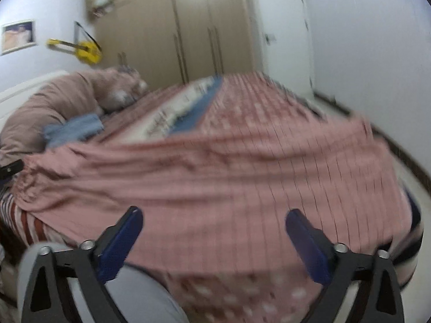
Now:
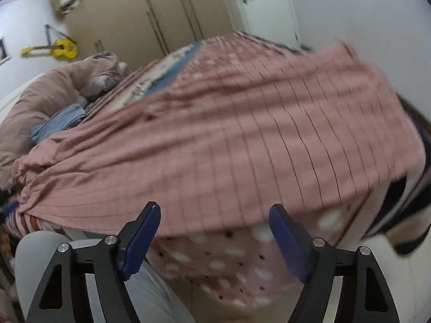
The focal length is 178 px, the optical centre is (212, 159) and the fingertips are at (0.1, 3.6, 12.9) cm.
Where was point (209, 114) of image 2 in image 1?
[247, 178]
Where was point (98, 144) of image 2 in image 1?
[130, 176]
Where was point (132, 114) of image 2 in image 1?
[170, 157]
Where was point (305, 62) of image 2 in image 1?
[328, 137]
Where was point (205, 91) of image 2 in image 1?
[244, 154]
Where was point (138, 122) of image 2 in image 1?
[177, 168]
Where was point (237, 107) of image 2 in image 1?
[270, 174]
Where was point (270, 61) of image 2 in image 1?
[295, 125]
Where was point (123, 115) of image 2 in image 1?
[161, 156]
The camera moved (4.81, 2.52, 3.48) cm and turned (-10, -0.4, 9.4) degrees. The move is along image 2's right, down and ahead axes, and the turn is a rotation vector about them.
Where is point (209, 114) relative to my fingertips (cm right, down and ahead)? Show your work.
Match in image 1: (247, 178)
Lens distortion: small
Corrected for the turn = (247, 178) rotated by (10, 0.4, -9.4) degrees = (248, 141)
Parallax in x = 248 − 209 = 39 px
Pixels from centre = 248 − 212 = 36 px
Depth = (focal length × move right − pixels from centre × move ahead) / parallax = (178 × 4.81 − 36 × 3.48) / 39 = (856.18 − 125.28) / 39 = 730.9 / 39 = 18.7 cm
Right of the camera = (x − centre x) × depth / focal length = (209 − 212) × 18.7 / 178 = -0.3 cm
Down from the camera = (y − centre y) × depth / focal length = (114 − 159) × 18.7 / 178 = -4.7 cm
From the fingertips = (right, down, depth) − fingertips = (-0.3, -4.7, 18.7) − (0.1, 3.6, 12.9) = (-0.4, -8.3, 5.8) cm
Would closing now pinch that exact spot? no
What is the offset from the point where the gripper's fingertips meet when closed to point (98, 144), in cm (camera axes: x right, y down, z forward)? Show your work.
Match in image 1: (130, 176)
Lens distortion: too large to triangulate
Depth by eye ≈ 23.3 cm
Right of the camera ≈ -17.5 cm
Down from the camera ≈ -2.3 cm
From the fingertips = (right, down, depth) − fingertips = (-17.5, -2.3, 23.3) − (0.1, 3.6, 12.9) = (-17.6, -5.9, 10.4) cm
Would closing now pinch that exact spot? no
